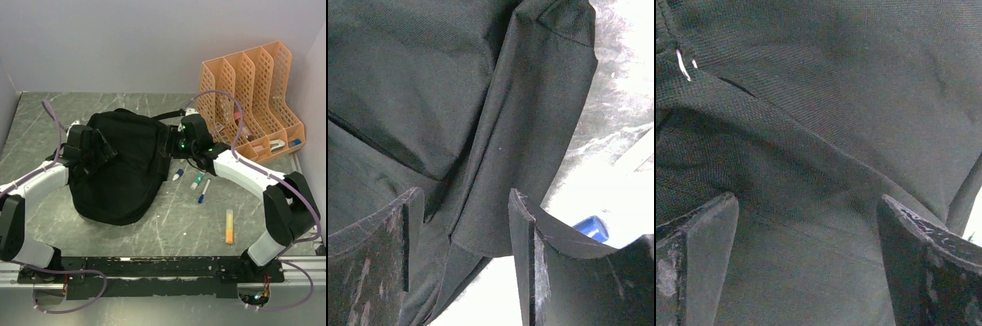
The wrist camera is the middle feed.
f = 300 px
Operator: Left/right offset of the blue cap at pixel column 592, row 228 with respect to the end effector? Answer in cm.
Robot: Close to 9.1 centimetres to the right.
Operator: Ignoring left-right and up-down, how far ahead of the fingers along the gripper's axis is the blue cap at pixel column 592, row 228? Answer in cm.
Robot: Around 2.2 centimetres forward.
